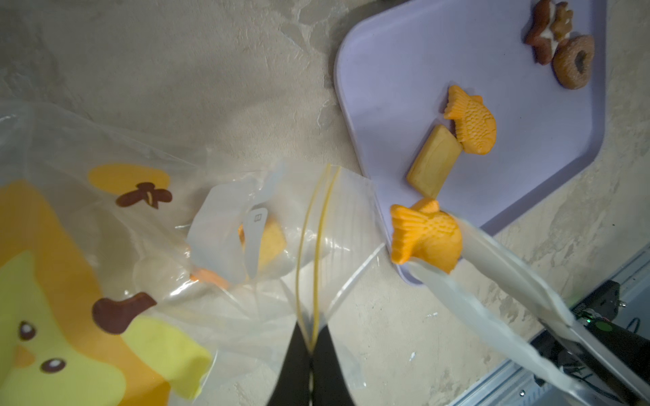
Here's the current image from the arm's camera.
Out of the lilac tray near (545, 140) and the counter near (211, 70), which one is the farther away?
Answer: The lilac tray, I'd say.
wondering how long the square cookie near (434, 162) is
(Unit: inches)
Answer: I'd put the square cookie near (434, 162) at 2.2 in.
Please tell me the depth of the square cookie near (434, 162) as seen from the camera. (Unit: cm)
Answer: About 20.2 cm.
